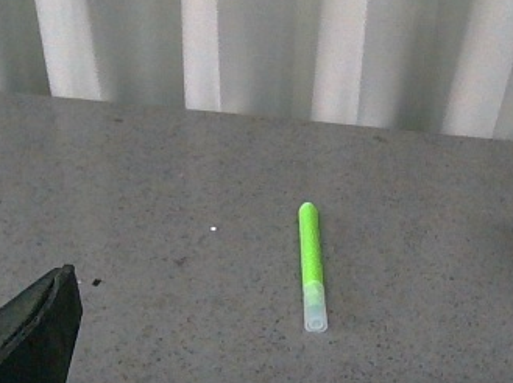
- Give the straight-line distance between the lime-green marker @ [315, 309] and the tool tip. Reply in plain English.
- About 344 mm.
